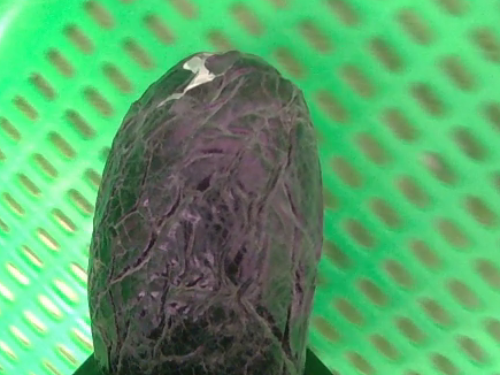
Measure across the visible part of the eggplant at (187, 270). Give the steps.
Actual size: about 3.8 cm
Endpoints: (90, 264), (315, 278)
Size in pixels = sqrt((315 - 90)^2 + (278 - 264)^2) = 225 px
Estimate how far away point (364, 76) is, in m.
0.087
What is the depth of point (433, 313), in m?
0.097
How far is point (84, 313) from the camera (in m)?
0.113
